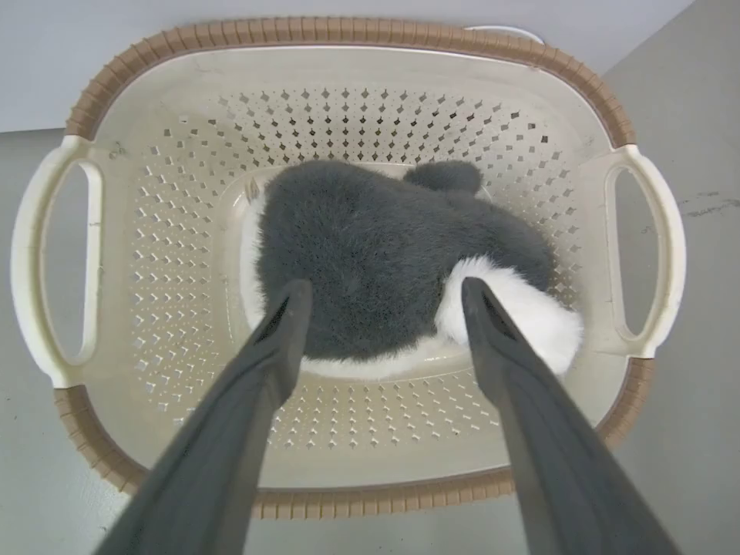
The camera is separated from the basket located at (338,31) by nineteen centimetres.
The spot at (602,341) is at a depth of twenty-one centimetres.
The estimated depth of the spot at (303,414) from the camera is twenty-six centimetres.
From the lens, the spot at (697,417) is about thirty-five centimetres away.
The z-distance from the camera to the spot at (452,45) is twenty centimetres.
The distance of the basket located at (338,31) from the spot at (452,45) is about six centimetres.
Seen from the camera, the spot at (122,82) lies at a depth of nineteen centimetres.
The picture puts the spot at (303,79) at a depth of twenty-two centimetres.
